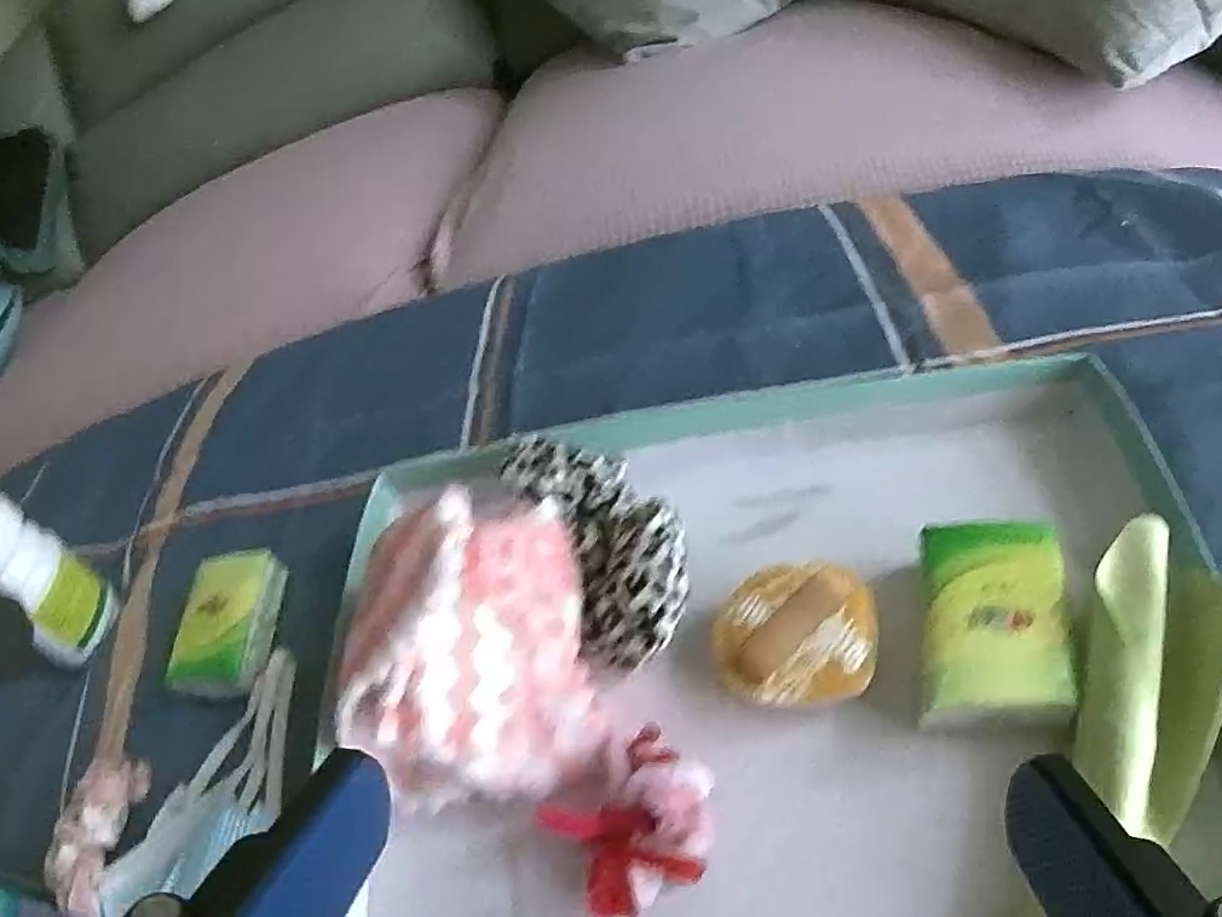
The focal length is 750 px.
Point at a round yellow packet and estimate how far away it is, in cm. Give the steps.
Location: (793, 646)
Endpoints: (709, 634), (877, 634)
Size in pixels = 877 - 709 = 168 px
Actual size ≈ 5.2 cm
Distance = focal length * actual size / size in pixels = 750 * 5.2 / 168 = 23.2 cm
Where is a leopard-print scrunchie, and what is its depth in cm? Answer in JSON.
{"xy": [629, 555], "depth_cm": 22.7}
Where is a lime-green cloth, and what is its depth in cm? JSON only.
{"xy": [1150, 688], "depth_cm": 17.9}
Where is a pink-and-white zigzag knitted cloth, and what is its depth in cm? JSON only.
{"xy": [472, 640], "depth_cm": 21.2}
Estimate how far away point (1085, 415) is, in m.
0.259
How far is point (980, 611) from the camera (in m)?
0.209
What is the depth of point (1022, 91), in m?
0.457
